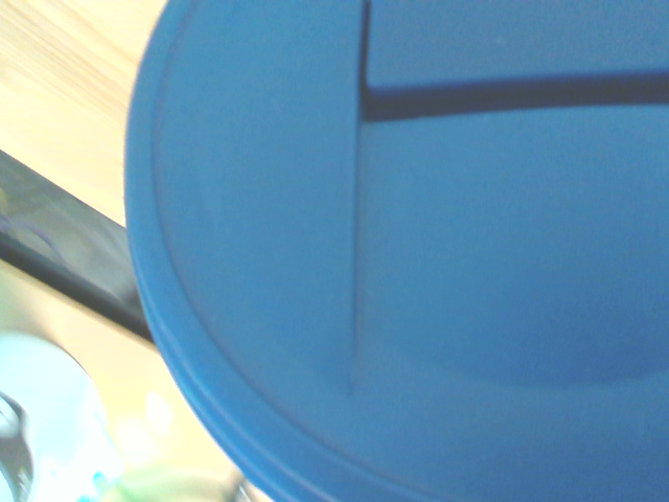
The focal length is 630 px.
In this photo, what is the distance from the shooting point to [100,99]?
14.72 inches

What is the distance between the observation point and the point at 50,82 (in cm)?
37.1

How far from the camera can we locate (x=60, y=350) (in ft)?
1.732

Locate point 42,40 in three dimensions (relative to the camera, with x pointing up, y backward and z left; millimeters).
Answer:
(116, -361, 166)

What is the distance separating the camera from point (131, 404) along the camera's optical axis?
0.559 metres

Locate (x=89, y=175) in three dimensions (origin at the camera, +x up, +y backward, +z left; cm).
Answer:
(4.3, -39.3, 15.2)

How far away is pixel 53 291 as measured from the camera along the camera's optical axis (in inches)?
19.46

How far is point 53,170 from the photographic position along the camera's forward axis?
0.394 metres

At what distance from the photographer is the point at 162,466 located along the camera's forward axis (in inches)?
23.01

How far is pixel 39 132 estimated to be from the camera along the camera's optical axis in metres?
0.384

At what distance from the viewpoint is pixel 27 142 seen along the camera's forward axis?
388 mm

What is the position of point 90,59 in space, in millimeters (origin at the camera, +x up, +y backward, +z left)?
(106, -364, 140)
